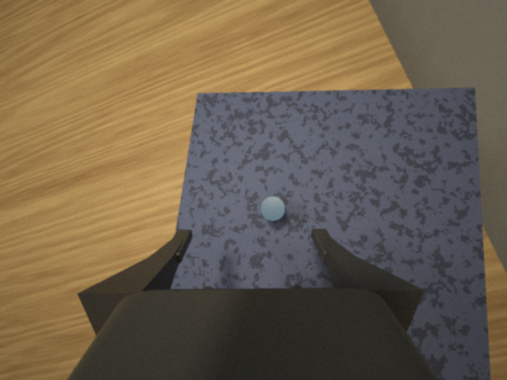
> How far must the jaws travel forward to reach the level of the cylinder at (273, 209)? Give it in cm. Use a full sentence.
In the gripper's forward direction, the gap from the tips to the cylinder at (273, 209) measures 5.0 cm.
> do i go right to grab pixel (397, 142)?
yes
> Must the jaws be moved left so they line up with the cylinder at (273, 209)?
no
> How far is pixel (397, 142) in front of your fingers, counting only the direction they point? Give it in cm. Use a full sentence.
Only counting the approach direction, pixel (397, 142) is forward of the fingertip plane by 9.4 cm.
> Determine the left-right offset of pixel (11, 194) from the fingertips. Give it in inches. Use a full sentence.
The horizontal offset in the image from the tool tip to pixel (11, 194) is 14.8 in left.
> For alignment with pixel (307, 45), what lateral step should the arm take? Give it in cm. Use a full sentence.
Seen from the wrist camera, pixel (307, 45) is offset from the fingertips by 7.3 cm right.
